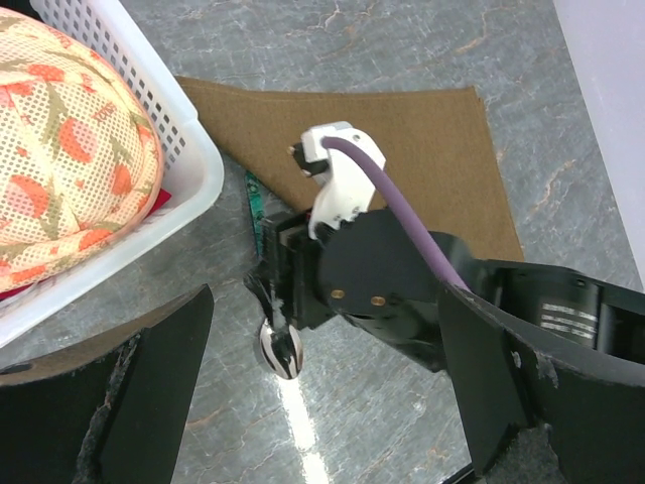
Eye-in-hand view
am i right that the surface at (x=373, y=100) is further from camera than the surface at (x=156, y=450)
Yes
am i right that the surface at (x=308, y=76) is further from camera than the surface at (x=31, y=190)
Yes
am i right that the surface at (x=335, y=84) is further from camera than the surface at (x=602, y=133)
No
